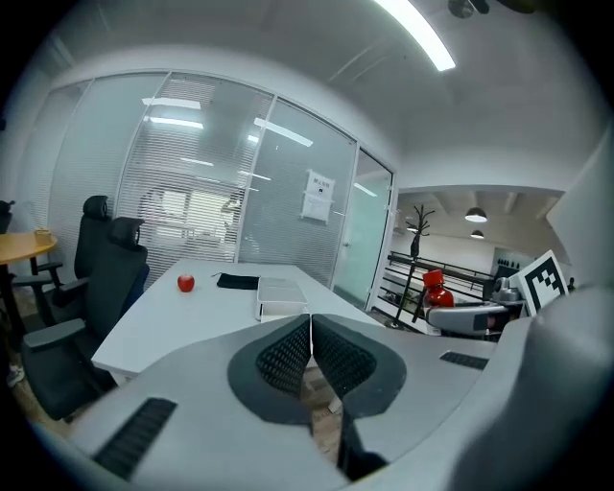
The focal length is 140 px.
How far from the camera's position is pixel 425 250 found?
8.059ft

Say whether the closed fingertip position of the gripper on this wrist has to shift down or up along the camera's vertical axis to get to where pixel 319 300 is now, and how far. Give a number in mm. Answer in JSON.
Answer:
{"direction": "down", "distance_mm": 246}

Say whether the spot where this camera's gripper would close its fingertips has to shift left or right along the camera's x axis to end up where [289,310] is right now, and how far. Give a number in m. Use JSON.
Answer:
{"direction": "left", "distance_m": 0.080}

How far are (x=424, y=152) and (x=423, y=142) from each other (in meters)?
0.247

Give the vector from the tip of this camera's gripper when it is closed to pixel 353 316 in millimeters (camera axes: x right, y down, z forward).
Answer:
(202, 282, 505)

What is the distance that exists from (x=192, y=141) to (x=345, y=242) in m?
1.823

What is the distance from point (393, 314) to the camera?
1.852 metres

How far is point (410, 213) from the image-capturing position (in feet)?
8.672

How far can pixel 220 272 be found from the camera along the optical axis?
0.821 meters

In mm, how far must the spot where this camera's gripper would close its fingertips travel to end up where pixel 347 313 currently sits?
633

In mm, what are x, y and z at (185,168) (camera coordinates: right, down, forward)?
(-900, -563, 804)

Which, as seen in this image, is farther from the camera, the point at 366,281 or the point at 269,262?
the point at 366,281

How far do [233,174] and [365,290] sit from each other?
2.271 m

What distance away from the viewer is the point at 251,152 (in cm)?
102.7

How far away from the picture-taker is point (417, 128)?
6.147ft

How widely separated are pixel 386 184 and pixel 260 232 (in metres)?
2.062

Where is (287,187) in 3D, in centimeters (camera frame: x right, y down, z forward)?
(-18.5, -51.1, 123.5)

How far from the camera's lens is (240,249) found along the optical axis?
1117 mm

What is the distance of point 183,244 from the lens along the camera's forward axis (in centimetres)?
88.8

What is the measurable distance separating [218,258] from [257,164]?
82.7 centimetres

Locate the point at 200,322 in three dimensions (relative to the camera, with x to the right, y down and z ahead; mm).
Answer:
(-351, 257, 378)

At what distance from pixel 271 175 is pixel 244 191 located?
26.6 centimetres

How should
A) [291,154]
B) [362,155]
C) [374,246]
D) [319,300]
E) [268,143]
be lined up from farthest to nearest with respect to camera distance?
[374,246]
[362,155]
[291,154]
[268,143]
[319,300]

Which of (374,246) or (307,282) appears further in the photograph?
(374,246)

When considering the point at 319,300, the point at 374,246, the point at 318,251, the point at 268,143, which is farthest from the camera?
the point at 374,246

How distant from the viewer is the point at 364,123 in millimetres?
1580

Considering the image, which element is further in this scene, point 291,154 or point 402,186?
point 402,186
